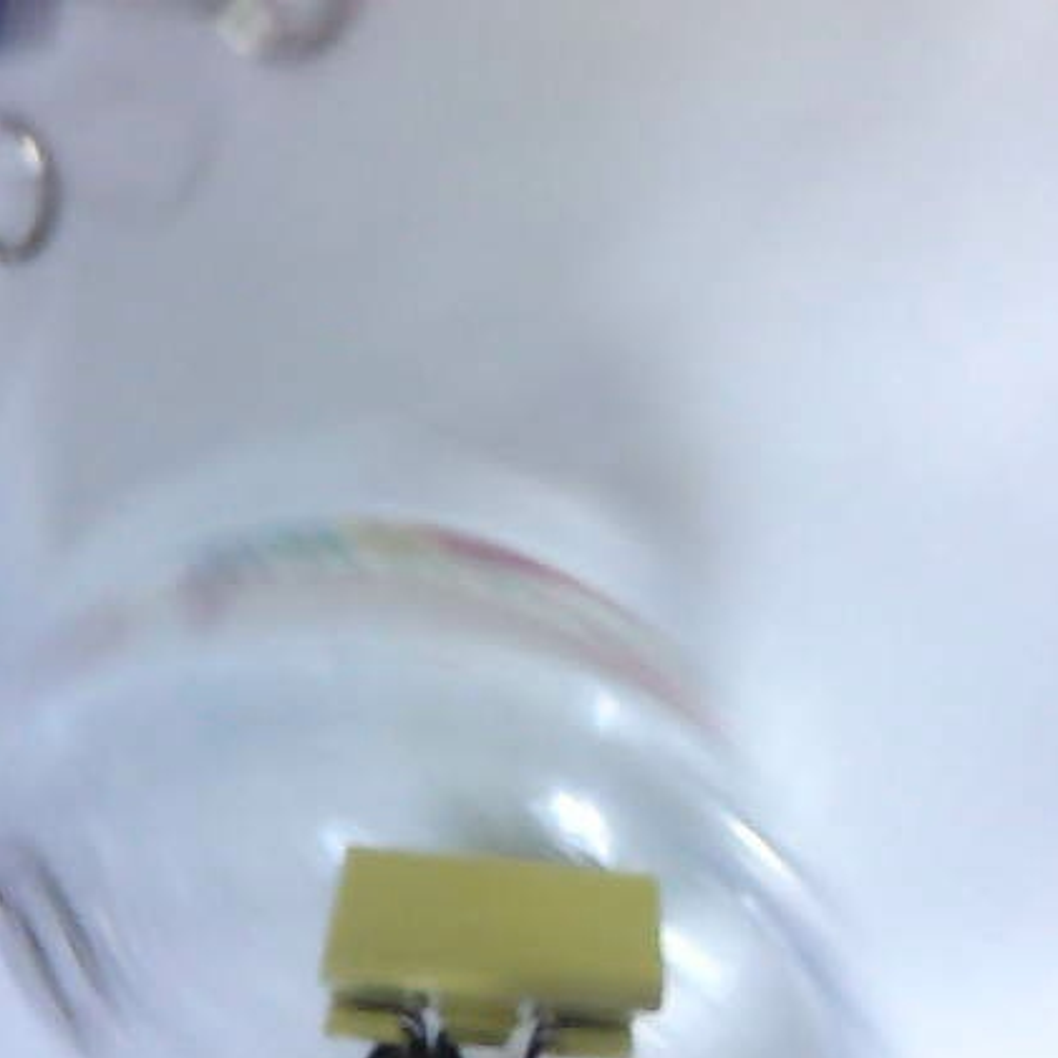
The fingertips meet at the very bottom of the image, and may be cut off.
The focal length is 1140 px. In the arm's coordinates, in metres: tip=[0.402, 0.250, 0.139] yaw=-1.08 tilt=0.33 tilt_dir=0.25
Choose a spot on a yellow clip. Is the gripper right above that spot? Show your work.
Yellow clip: at (472, 938)
Spot straight below the gripper: (438, 786)
Offset right in the picture ≈ 0.003 m
Offset up in the picture ≈ 0.008 m, ignoring height (the point only appears below the landing spot because of the viewpoint)
Picture right, in the arm's axes = (cos(yaw), sin(yaw)) = (cos(-1.08), sin(-1.08)) = (0.471, -0.882)
Picture up, in the arm's axes = (-sin(yaw), cos(yaw)) = (0.882, 0.471)
Move = offset right * picture right + offset up * picture up = 0.003 * (0.471, -0.882) + 0.008 * (0.882, 0.471) = (0.008, 0.001) m
Target = tip + move = (0.402, 0.250) + (0.008, 0.001) = (0.410, 0.251) m
Distance to move = sqrt(0.008^2 + 0.001^2) = 0.008 m
Lined up (within 0.02 m)? 0.008 < 0.02, so yes
